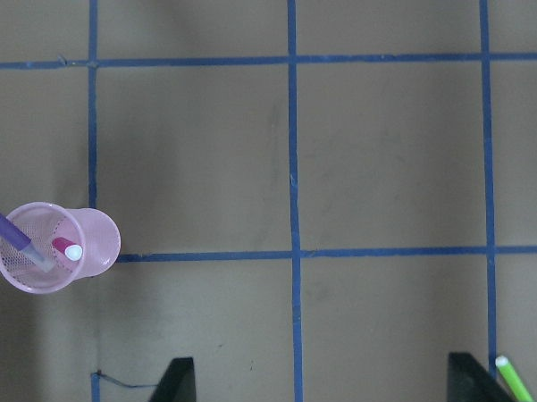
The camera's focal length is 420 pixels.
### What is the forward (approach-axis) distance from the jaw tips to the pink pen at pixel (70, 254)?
0.227 meters.

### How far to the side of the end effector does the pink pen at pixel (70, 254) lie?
Left 0.215 meters.

